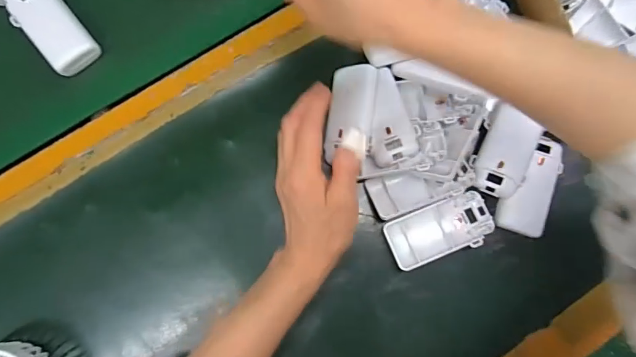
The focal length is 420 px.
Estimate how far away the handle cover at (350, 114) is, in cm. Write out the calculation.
Edge pixels: (342, 68), (329, 164)
Real size ~ 8.9 cm
Size in pixels = sqrt((342 - 329)**2 + (164 - 68)**2) = 97 px
Depth = focal length * real size / size in pixels = 420 * 8.9 / 97 = 38.5 cm
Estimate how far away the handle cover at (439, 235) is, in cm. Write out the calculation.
Edge pixels: (389, 249), (489, 212)
Real size ~ 9.8 cm
Size in pixels = sqrt((489 - 389)**2 + (249 - 212)**2) = 107 px
Depth = focal length * real size / size in pixels = 420 * 9.8 / 107 = 38.5 cm
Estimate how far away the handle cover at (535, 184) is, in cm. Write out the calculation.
Edge pixels: (546, 138), (516, 234)
Real size ~ 9.3 cm
Size in pixels = sqrt((546 - 516)**2 + (234 - 138)**2) = 101 px
Depth = focal length * real size / size in pixels = 420 * 9.3 / 101 = 38.7 cm
